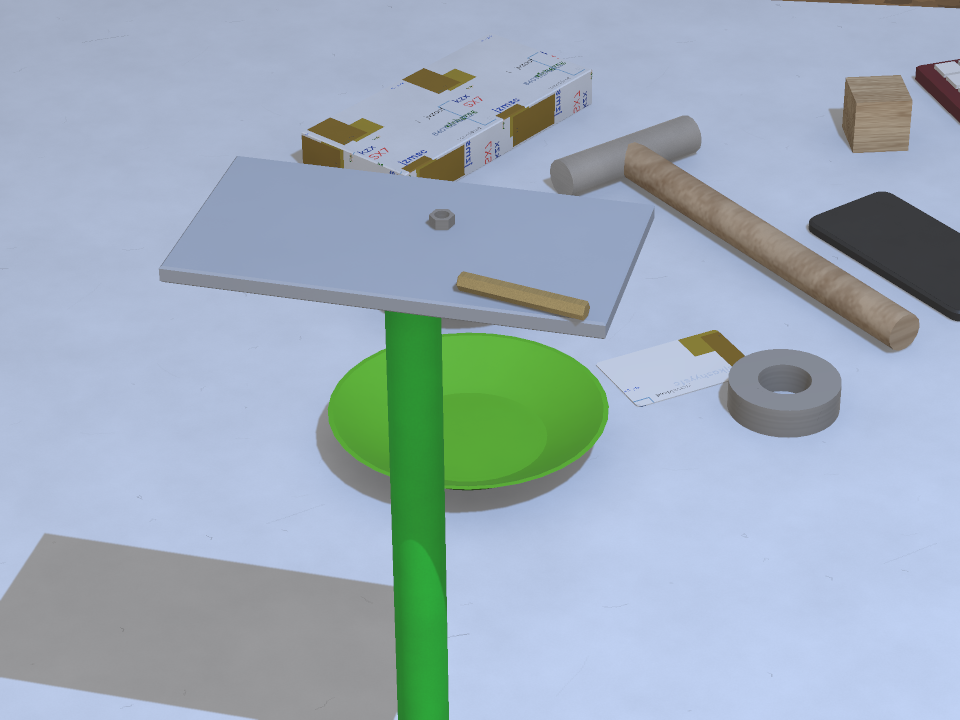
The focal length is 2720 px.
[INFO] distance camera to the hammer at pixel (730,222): 5.8 feet
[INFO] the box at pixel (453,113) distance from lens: 6.2 feet
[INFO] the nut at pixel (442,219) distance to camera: 3.8 feet
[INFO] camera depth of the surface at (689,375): 5.4 feet
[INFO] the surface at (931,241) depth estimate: 5.8 feet
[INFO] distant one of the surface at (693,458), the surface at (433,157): the surface at (433,157)
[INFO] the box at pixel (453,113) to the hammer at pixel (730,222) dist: 0.8 feet
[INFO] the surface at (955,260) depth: 5.7 feet
